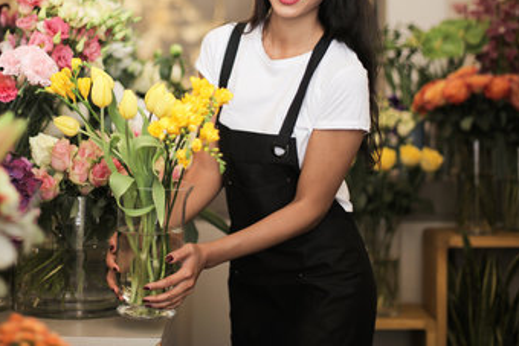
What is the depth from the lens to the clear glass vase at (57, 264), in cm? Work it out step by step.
Edges: (64, 194), (64, 319)
Real size across the view ~ 20.3 cm
Size in the image = 319 - 194 = 125 px
Focal length ~ 800 px
Depth = focal length * real size / size in the image = 800 * 20.3 / 125 = 129.9 cm
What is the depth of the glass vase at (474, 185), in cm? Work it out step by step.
Edges: (472, 138), (477, 230)
Real size across the view ~ 32.0 cm
Size in the image = sqrt((477 - 472)**2 + (230 - 138)**2) = 92 px
Depth = focal length * real size / size in the image = 800 * 32.0 / 92 = 278.3 cm
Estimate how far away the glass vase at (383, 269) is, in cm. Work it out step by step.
Edges: (372, 215), (394, 313)
Real size across the view ~ 34.8 cm
Size in the image = sqrt((394 - 372)**2 + (313 - 215)**2) = 100 px
Depth = focal length * real size / size in the image = 800 * 34.8 / 100 = 278.4 cm
